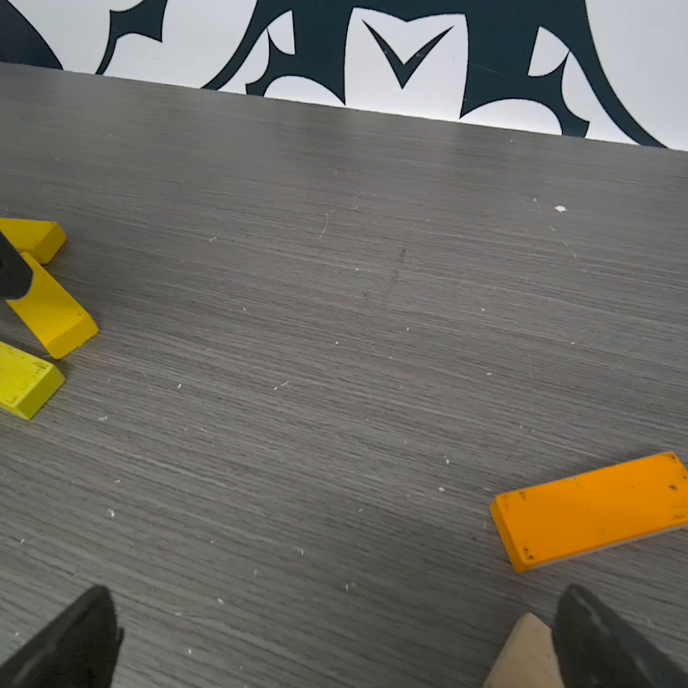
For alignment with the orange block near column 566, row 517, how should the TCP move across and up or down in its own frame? right 3.6 inches, down 2.2 inches
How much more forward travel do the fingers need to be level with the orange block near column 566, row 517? 3.1 inches
